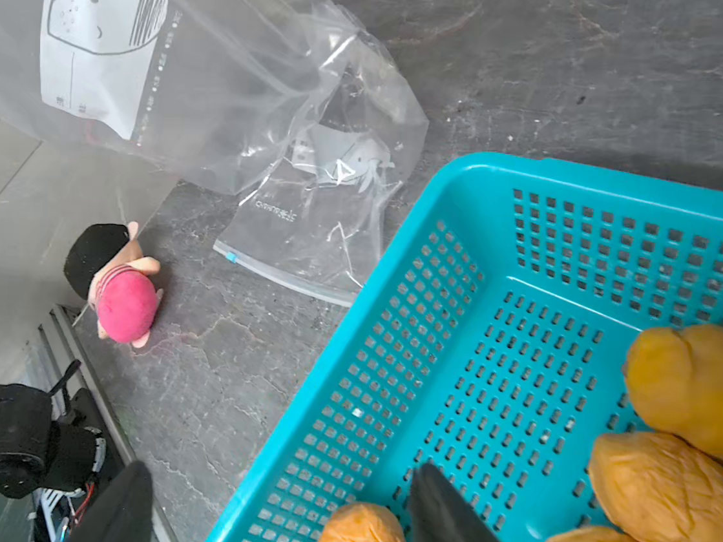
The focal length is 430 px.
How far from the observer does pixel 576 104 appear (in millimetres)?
427

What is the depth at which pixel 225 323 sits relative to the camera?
19.54 inches

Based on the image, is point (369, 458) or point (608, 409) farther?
point (369, 458)

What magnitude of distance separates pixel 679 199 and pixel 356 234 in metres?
0.267

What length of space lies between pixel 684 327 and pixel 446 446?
16.4 centimetres

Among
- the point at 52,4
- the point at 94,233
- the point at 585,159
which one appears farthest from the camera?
the point at 94,233

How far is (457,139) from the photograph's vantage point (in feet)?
1.535

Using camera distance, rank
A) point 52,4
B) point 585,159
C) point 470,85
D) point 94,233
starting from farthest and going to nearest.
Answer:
1. point 94,233
2. point 470,85
3. point 585,159
4. point 52,4

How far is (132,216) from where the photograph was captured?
716 millimetres

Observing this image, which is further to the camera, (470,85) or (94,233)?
(94,233)

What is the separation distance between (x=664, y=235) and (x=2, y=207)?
76.3 centimetres

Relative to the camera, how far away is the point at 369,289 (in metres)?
0.313

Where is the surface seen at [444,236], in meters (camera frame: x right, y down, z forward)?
(0.058, -0.025, 0.335)

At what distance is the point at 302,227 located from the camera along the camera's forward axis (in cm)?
50.6

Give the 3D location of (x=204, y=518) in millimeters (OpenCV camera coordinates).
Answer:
(-149, 215, 405)

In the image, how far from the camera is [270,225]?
532 millimetres

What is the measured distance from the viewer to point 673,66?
0.405 metres

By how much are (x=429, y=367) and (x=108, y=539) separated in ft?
1.014

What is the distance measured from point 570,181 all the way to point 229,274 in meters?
0.386

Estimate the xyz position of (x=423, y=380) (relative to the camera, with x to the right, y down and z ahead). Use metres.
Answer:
(0.045, 0.078, 0.362)

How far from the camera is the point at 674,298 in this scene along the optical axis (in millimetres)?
296

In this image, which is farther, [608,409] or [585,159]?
[585,159]

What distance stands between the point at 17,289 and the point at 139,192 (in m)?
0.242
